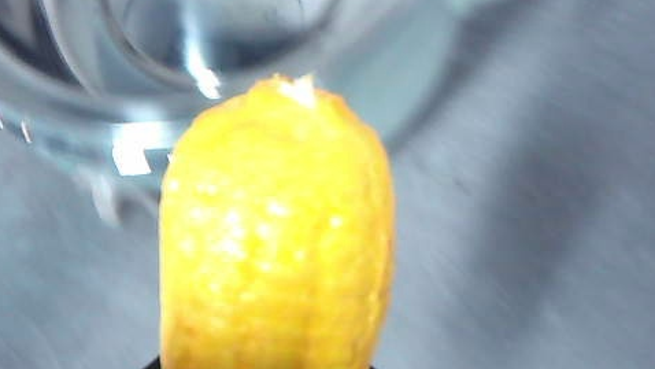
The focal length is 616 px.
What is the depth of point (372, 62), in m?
0.218
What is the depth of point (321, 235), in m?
0.089
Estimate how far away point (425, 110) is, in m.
0.335
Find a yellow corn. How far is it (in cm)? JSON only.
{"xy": [271, 335], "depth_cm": 9.2}
